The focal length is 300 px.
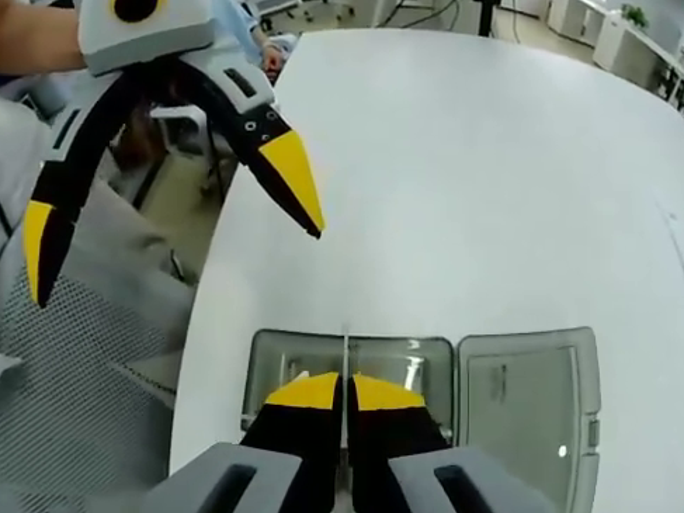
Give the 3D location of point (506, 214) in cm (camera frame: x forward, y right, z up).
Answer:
(24.3, 15.2, 3.8)

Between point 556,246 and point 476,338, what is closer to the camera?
point 476,338

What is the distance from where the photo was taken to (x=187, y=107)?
69.8cm

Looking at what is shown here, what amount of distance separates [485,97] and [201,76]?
37.2 centimetres

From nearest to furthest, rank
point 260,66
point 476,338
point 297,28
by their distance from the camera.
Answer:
point 476,338, point 260,66, point 297,28

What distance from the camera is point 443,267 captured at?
0.225 metres

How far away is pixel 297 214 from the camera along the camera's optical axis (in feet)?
0.431

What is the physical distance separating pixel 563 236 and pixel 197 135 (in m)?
1.077

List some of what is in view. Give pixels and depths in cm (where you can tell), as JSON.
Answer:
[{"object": "box", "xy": [294, 363], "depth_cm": 19.5}, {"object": "thin clear divider", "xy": [344, 353]}]

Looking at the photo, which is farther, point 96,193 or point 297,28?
point 297,28

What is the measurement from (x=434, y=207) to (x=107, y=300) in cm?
28.2

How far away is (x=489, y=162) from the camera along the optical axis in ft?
0.907

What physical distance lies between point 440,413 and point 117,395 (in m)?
0.235

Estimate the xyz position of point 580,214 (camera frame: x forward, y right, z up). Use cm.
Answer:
(23.5, 25.0, 4.1)

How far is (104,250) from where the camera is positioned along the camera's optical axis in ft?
0.546

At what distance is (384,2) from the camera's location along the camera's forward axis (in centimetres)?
141.4

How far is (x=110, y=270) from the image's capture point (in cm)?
17.2

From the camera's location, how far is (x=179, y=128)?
3.075ft
